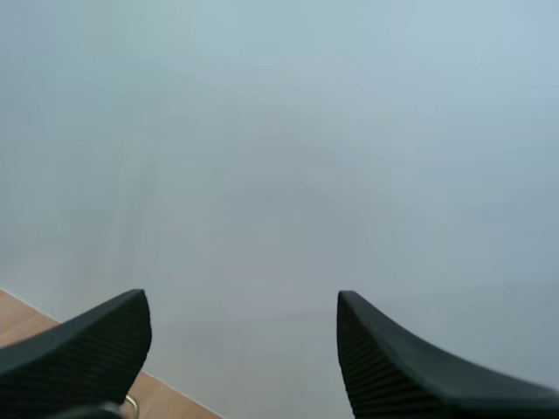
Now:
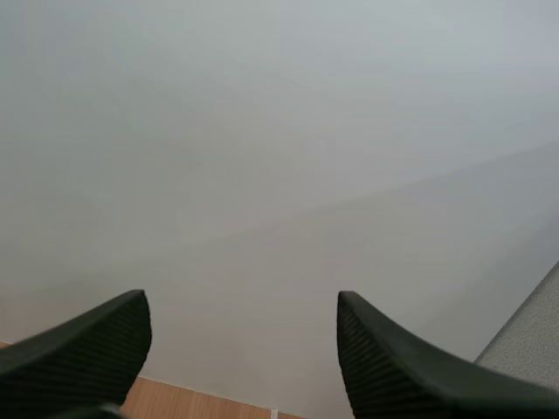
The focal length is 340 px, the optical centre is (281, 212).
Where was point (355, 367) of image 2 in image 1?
on the gripper
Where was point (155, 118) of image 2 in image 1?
[299, 179]
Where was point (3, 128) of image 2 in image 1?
[166, 184]
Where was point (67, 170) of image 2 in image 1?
[212, 223]
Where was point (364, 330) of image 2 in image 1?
on the gripper
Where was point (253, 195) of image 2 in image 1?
[393, 263]
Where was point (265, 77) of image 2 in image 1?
[420, 139]
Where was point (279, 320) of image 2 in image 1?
hidden
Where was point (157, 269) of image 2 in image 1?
[281, 327]
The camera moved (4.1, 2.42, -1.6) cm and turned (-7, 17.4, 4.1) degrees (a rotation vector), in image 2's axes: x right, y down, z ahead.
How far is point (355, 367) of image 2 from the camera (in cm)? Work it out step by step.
Same point in image 1: it moves with the camera, so can't triangulate
Depth by eye ≈ 9.2 cm
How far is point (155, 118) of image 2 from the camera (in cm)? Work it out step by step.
Same point in image 1: (299, 179)
Lens distortion: small
Corrected for the turn = (299, 179) rotated by (7, -17.4, -4.1) degrees = (189, 137)
Disparity in x = 189 - 155 = 34 px
Pixels from centre = 189 - 281 = -92 px
Depth = (focal length * move right - pixels from centre * move ahead) / disparity = (340 * 4.1 - (-92) * (-1.6)) / 34 = (1394 - 147.2) / 34 = 1246.8 / 34 = 36.7 cm
